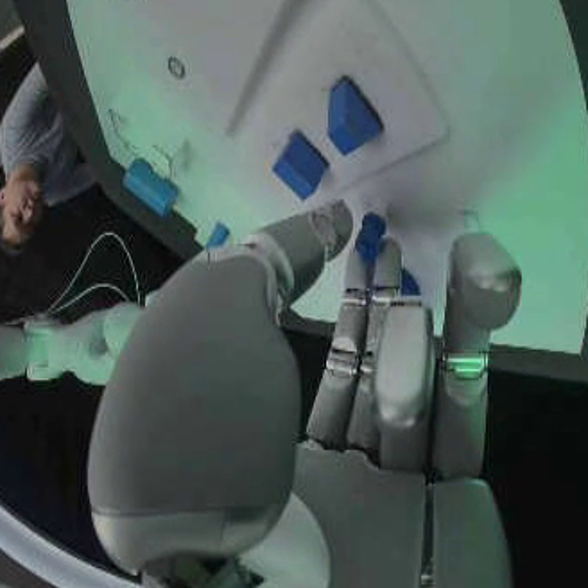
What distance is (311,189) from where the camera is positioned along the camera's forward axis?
11.2 centimetres

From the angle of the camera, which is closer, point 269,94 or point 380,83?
point 380,83

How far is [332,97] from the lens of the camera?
0.266 feet

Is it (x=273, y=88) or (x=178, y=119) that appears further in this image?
(x=178, y=119)

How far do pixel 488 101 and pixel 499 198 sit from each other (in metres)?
0.039

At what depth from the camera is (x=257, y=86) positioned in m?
0.102

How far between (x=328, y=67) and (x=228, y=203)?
16.6cm

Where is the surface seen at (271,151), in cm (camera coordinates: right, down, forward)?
(-1.3, -6.7, 13.4)

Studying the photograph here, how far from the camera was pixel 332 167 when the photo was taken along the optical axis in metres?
0.118

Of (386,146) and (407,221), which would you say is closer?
(386,146)

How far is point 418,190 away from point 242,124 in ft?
0.334

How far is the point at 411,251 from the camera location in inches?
5.74

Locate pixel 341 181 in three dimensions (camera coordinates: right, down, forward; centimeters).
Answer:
(2.5, -4.8, 12.4)

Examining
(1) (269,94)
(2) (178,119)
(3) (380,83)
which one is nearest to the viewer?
(3) (380,83)

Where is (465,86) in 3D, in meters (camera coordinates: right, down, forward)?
(0.060, -0.060, 0.062)

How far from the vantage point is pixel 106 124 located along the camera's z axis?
20.6cm

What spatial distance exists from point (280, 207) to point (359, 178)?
0.259 ft

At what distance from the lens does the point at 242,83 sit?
100mm

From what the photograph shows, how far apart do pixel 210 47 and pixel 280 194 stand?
0.092 m

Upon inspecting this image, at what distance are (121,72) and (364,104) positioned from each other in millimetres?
176

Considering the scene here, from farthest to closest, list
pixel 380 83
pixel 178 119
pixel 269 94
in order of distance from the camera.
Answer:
1. pixel 178 119
2. pixel 269 94
3. pixel 380 83

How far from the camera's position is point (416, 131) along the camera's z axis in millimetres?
81

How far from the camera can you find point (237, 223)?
0.249 metres
